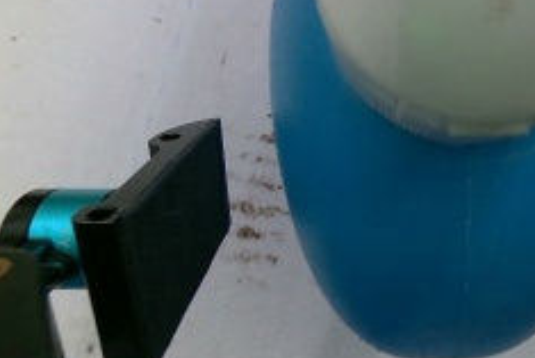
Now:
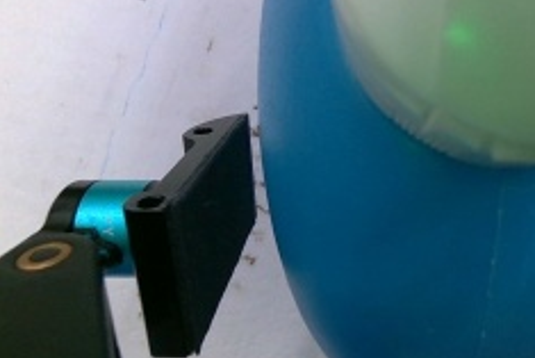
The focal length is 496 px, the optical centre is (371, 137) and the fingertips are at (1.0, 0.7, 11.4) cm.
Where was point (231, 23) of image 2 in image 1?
[242, 38]
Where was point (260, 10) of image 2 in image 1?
[269, 23]
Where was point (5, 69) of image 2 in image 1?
[36, 94]
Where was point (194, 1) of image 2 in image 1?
[206, 19]
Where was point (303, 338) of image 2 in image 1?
[326, 330]
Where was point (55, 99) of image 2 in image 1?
[84, 119]
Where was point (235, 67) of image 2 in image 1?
[248, 79]
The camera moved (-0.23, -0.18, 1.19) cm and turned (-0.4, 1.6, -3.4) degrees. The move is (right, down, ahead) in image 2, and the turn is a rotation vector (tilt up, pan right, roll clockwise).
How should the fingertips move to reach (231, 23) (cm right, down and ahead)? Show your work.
Match in image 1: (242, 38)
Lens distortion: small
Without the rotation = (242, 38) rotated by (0.4, -1.6, 3.4) degrees = (233, 26)
Parallax in y = 26 - 23 = 3 px, too small to triangulate
Depth by eye ≈ 22.7 cm
Right of the camera = (x - centre x) × depth / focal length = (231 - 371) × 22.7 / 496 = -6.4 cm
Down from the camera = (y - centre y) × depth / focal length = (23 - 137) × 22.7 / 496 = -5.2 cm
From the fingertips = (right, down, depth) - fingertips = (-6.4, -5.2, 22.7) - (1.0, 0.7, 11.4) = (-7.4, -5.9, 11.3) cm
Would the fingertips close on that exact spot? no
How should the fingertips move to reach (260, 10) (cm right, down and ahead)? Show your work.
Match in image 1: (269, 23)
Lens distortion: small
Without the rotation = (269, 23) rotated by (0.4, -1.6, 3.4) degrees = (261, 12)
Parallax in y = 12 - 10 = 2 px, too small to triangulate
Depth by eye ≈ 22.8 cm
Right of the camera = (x - centre x) × depth / focal length = (260 - 371) × 22.8 / 496 = -5.1 cm
Down from the camera = (y - centre y) × depth / focal length = (10 - 137) × 22.8 / 496 = -5.8 cm
From the fingertips = (right, down, depth) - fingertips = (-5.1, -5.8, 22.8) - (1.0, 0.7, 11.4) = (-6.1, -6.5, 11.4) cm
Would the fingertips close on that exact spot? no
